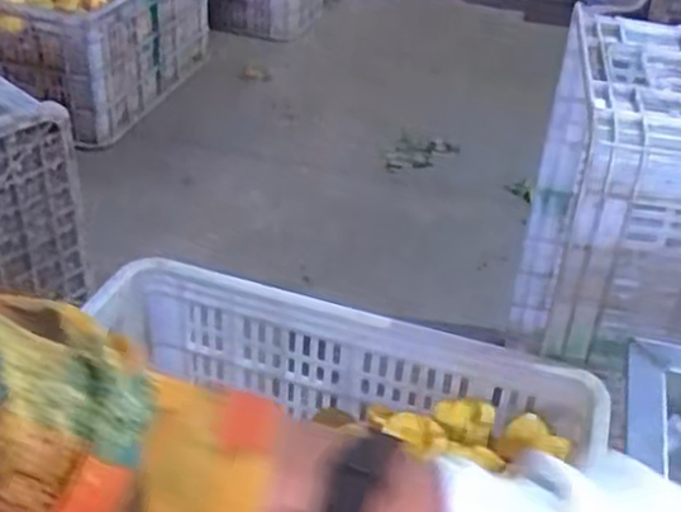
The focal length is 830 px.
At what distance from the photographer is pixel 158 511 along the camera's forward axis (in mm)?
360

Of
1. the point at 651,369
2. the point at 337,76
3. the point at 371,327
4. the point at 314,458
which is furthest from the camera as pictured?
the point at 337,76

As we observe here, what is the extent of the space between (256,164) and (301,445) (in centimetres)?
127.2

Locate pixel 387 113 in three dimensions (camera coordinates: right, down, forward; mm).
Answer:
(108, -321, 1856)

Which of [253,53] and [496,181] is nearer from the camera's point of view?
[496,181]

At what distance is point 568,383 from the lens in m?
0.796

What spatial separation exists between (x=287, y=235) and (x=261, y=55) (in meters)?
0.746

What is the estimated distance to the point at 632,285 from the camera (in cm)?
77.0

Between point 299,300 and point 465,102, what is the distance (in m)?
1.078

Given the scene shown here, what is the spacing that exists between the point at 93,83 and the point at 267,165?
365 mm

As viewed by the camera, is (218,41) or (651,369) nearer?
(651,369)

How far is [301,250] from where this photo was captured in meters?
1.494

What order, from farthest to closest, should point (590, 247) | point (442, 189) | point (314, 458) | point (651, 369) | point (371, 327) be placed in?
point (442, 189) → point (371, 327) → point (590, 247) → point (651, 369) → point (314, 458)

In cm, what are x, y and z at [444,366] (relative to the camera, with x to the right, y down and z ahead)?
(10.7, 11.3, 84.5)

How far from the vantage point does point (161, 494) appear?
1.181ft

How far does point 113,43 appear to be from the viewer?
161.8cm

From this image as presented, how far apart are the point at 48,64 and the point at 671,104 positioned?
1.230 m

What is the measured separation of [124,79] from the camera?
168.1 cm

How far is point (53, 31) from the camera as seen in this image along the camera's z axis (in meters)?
1.556

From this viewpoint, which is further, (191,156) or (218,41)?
(218,41)

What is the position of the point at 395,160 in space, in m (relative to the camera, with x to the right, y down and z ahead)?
(0.110, -0.191, 1.641)

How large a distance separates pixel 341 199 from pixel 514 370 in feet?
2.546

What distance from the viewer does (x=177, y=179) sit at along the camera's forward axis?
61.74 inches
